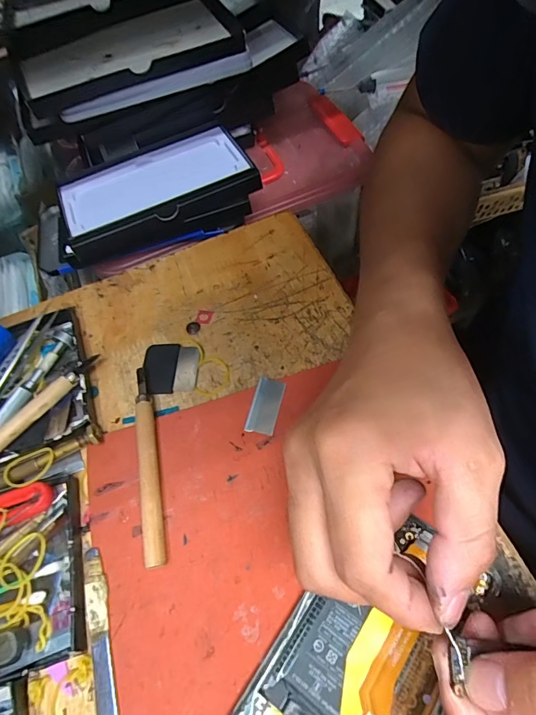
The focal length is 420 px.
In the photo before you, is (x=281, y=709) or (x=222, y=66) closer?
(x=281, y=709)

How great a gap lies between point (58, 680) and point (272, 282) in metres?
0.273

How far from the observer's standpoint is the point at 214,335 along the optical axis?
0.311 meters

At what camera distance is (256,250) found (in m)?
0.345

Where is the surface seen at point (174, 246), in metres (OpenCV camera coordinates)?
(-0.087, -0.104, 0.392)

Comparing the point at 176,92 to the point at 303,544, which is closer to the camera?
the point at 303,544

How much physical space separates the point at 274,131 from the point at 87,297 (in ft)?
0.929

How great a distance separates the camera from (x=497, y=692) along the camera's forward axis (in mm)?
144

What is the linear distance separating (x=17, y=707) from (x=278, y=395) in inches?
8.25

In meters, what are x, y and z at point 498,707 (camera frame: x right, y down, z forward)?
(0.078, 0.119, 0.143)

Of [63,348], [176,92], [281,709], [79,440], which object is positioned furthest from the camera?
[176,92]

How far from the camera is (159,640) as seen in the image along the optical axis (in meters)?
0.216

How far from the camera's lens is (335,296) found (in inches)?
12.35

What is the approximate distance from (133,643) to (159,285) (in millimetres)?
239

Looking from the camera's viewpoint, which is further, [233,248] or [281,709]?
[233,248]

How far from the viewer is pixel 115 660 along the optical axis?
0.213 metres

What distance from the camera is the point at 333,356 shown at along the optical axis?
29.2 centimetres

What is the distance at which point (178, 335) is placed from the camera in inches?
12.33

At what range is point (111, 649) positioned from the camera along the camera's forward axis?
21.5 cm

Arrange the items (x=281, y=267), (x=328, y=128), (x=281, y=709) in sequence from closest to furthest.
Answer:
(x=281, y=709) → (x=281, y=267) → (x=328, y=128)

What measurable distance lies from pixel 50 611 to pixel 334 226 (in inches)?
16.79

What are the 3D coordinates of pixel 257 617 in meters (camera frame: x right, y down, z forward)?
(-0.005, 0.134, 0.217)

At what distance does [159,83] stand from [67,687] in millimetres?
423
